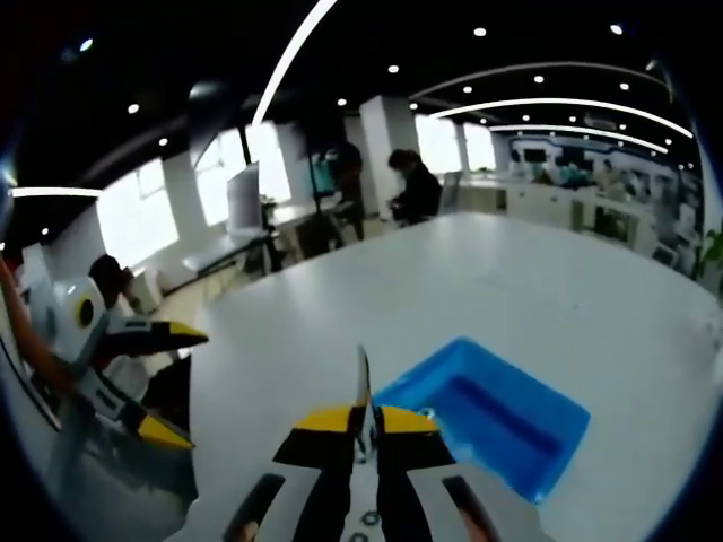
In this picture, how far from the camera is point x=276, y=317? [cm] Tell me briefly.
Looks like 46.0cm.
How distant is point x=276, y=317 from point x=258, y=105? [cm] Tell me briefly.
Best guess: 400.8cm.
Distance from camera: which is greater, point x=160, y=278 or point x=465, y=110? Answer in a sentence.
I'd go with point x=465, y=110.
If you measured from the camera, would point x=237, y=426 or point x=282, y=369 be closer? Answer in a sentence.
Point x=237, y=426 sits closer.
